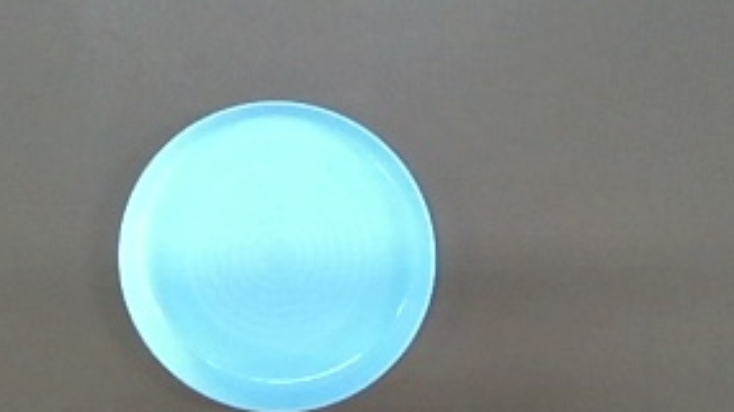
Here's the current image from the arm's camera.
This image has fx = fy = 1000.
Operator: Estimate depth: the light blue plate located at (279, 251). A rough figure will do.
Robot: It's roughly 60 cm from the lens.
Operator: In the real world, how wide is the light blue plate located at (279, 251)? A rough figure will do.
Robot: Something like 19 cm.
